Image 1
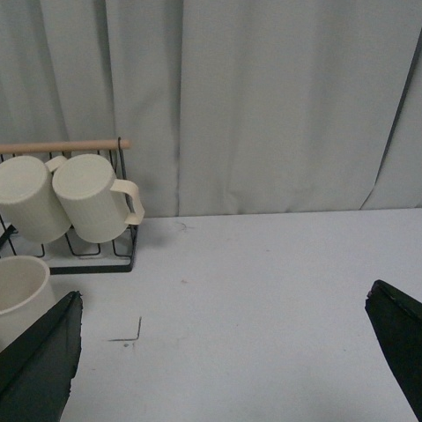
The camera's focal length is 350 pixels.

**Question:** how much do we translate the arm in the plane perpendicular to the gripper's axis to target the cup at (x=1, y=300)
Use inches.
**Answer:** 8.7 inches to the left, then 8.8 inches down

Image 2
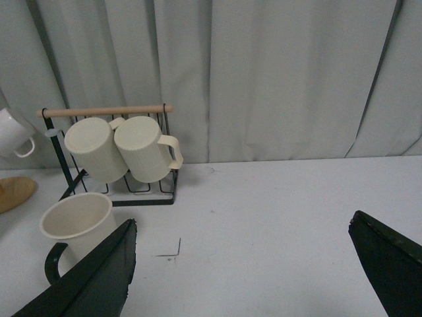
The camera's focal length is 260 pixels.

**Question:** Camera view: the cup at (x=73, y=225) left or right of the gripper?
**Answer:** Left

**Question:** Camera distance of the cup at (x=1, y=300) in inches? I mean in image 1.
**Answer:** ~16.2 inches

